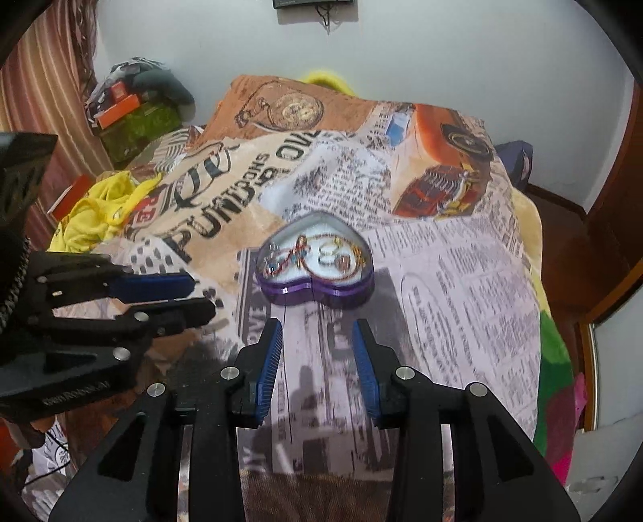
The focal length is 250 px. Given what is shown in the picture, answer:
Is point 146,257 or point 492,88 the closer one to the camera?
point 146,257

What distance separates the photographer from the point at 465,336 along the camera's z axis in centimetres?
17.6

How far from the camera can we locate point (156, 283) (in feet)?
0.45

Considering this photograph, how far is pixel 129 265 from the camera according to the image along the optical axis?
204 millimetres

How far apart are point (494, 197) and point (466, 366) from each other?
0.29m

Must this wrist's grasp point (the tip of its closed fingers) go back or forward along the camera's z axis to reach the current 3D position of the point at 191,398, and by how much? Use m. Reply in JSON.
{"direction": "back", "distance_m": 0.061}

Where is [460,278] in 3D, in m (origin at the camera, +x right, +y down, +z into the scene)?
(0.143, 0.013, 0.212)

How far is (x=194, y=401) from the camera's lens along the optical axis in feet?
0.22

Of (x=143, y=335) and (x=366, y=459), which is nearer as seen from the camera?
(x=143, y=335)

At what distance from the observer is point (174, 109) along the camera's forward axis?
127.2cm

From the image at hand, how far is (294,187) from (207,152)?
1.069 feet

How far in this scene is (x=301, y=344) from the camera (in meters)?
0.19

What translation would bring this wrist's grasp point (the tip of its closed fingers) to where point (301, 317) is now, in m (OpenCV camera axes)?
(-0.011, 0.007, 0.078)

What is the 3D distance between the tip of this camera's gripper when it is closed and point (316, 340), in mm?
64

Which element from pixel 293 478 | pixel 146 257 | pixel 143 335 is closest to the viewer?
pixel 143 335

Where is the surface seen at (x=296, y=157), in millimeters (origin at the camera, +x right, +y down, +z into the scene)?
(-24, -156, 333)

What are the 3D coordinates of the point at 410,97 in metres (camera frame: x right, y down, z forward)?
(0.521, -0.906, 1.039)

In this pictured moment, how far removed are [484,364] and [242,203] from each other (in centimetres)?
30.2

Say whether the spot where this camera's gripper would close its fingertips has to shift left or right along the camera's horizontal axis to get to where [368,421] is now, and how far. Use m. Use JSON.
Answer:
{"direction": "right", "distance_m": 0.036}

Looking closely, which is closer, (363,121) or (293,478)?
(293,478)

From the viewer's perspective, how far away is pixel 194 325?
0.13 m

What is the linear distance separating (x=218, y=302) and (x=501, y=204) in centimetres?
41.6

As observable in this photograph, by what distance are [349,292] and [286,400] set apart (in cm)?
9.5

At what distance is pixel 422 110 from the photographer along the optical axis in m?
0.56

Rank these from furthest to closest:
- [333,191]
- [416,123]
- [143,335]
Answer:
[416,123]
[333,191]
[143,335]

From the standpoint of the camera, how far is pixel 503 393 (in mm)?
135

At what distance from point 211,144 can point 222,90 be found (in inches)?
45.31
